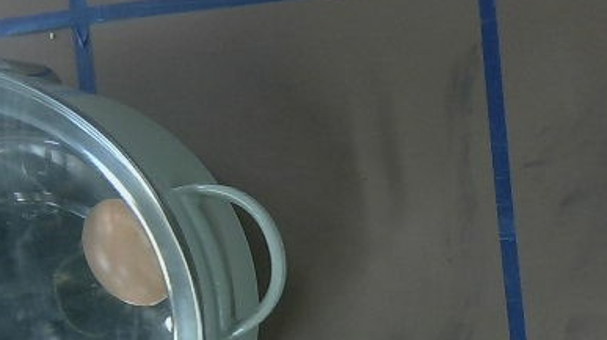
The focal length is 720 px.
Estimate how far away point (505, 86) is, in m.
0.430
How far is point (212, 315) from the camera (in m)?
0.312
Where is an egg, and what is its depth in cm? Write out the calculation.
Location: (121, 256)
Edge pixels: (95, 206), (145, 305)
Size in pixels = √((145 - 95)² + (305 - 206)²) = 111 px
True size ≈ 5.6 cm
Depth = focal length × true size / size in pixels = 720 × 5.6 / 111 = 36.3 cm
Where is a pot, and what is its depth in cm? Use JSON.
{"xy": [68, 307], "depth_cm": 40.3}
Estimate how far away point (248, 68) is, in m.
0.432
